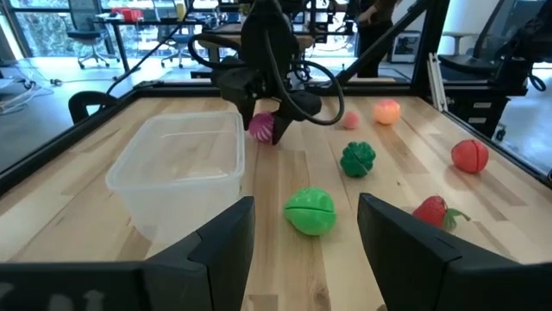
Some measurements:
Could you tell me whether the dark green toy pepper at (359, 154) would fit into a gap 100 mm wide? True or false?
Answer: True.
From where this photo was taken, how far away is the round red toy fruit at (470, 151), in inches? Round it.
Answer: 16 in.
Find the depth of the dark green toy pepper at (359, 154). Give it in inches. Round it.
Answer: 15 in.
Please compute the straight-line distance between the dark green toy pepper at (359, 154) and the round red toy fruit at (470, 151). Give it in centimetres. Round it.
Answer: 17 cm.
